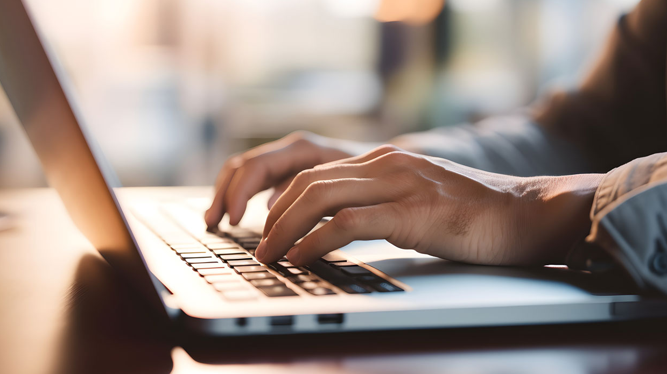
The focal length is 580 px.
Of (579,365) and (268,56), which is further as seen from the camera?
(268,56)

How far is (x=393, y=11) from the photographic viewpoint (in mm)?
4104

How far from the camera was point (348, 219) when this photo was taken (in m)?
0.37

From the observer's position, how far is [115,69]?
3606 millimetres

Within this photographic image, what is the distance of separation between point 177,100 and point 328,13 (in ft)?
3.83

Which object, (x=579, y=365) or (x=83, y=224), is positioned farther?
(x=83, y=224)

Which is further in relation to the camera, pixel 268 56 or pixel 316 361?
pixel 268 56

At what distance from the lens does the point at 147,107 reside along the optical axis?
12.1ft

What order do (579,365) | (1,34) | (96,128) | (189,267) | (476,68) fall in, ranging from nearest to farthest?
1. (579,365)
2. (1,34)
3. (189,267)
4. (96,128)
5. (476,68)

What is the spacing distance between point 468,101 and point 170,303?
4.12m

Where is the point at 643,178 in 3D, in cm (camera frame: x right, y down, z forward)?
(19, 0, 36)

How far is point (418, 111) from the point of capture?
4180 mm

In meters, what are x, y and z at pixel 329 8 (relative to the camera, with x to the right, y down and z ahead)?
(-0.03, -1.21, 3.93)

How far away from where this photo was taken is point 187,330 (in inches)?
10.5

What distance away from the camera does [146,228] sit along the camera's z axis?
0.58 metres

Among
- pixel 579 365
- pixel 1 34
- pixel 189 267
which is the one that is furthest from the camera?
pixel 189 267

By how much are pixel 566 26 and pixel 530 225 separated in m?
4.36

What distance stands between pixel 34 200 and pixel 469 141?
0.65 m

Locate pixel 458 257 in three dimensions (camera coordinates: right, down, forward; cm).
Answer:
(9, 5, 40)

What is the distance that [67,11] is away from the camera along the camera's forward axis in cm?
353

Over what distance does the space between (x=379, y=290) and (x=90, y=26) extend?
3.76 m

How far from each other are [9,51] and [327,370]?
240 mm

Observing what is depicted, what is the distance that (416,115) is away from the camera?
4172 mm
